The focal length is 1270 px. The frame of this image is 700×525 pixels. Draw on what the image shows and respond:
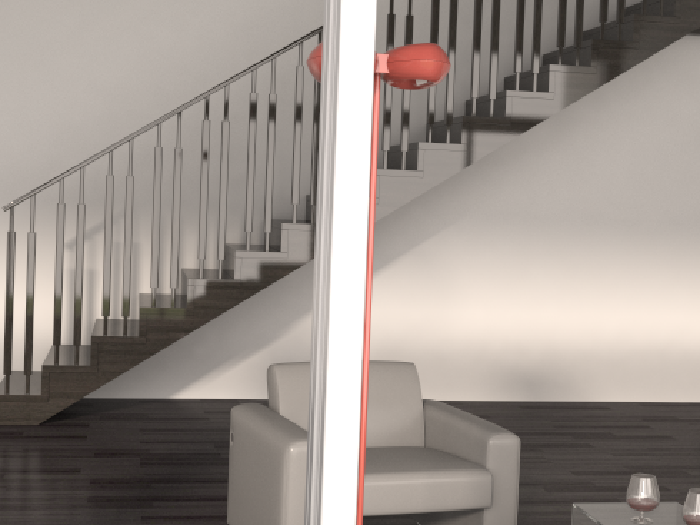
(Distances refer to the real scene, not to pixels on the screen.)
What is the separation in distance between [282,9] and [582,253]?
274cm

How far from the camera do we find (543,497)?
611 cm

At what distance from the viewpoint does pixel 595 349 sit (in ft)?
29.9

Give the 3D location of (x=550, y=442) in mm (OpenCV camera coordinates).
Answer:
(1198, 1073, 7510)

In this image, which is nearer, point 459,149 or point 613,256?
point 459,149

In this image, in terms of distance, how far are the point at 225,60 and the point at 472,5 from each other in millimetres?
1772

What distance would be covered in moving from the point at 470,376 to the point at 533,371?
1.54 feet

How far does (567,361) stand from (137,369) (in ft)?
9.98

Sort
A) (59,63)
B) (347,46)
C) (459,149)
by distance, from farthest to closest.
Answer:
(59,63), (459,149), (347,46)

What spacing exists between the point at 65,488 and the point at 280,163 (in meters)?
3.30

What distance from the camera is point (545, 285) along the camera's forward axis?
9.03 metres

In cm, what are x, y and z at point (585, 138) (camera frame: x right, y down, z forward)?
(169, -89, 902)

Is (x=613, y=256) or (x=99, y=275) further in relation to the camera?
(x=613, y=256)

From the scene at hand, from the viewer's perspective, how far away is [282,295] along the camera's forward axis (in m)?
8.72

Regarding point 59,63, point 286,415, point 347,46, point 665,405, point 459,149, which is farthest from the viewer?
point 665,405

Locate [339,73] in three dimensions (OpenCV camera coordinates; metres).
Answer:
(-0.02, -0.29, 1.92)

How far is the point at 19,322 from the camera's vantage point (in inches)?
332

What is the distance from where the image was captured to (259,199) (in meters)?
8.66

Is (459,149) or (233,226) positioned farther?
(233,226)

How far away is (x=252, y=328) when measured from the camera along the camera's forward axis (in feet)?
28.5

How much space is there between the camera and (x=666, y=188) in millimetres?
9142

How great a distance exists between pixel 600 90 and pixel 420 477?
5.06 m

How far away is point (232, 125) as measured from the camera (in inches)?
339
